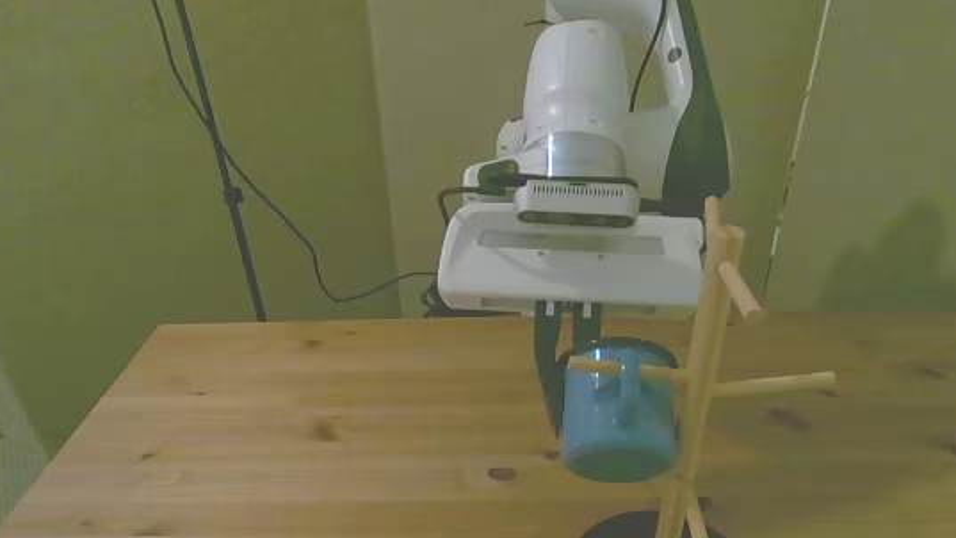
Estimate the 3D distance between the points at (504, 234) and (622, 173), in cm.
10.2
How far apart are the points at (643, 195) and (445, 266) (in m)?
0.212
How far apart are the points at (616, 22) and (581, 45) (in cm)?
16.8
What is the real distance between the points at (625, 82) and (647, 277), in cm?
17.1
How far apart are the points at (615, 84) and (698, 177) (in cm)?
11.9
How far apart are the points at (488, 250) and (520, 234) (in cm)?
2.9
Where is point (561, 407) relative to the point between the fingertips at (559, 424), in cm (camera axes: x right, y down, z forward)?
0.0, -1.3, -0.7
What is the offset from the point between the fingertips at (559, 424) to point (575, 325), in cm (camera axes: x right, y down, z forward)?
1.3, -7.3, 1.1
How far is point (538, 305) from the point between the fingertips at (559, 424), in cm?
9.0
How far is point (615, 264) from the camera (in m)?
0.522
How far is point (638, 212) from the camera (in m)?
0.535
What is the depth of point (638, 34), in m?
0.682
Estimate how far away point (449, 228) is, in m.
0.533
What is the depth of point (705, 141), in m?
0.614
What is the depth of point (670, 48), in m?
0.654
